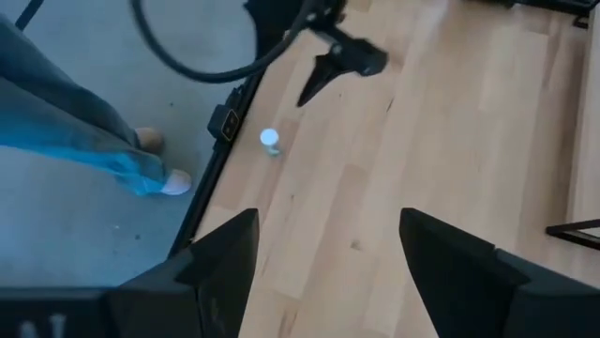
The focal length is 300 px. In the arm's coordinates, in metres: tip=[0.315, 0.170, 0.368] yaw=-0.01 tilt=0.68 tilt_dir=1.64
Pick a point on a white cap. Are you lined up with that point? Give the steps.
White cap: pixel (269, 137)
Where the gripper would land if it went straight down: (321, 255)
Error right in the image ~ -0.075 m
Error up in the image ~ 0.168 m
Image right, in the arm's axes = (cos(yaw), sin(yaw)) = (cos(-0.01), sin(-0.01)) = (1.000, -0.010)
Image up, in the arm's axes = (-sin(yaw), cos(yaw)) = (0.010, 1.000)
Move = error right * image right + error up * image up = -0.075 * (1.000, -0.010) + 0.168 * (0.010, 1.000) = (-0.073, 0.169) m
New position = tip + move = (0.315, 0.170) + (-0.073, 0.169) = (0.242, 0.339) m
Length of the move = sqrt((-0.073)**2 + 0.169**2) = 0.184 m
Lined up (within 0.02 m)? 0.184 >= 0.02, so no
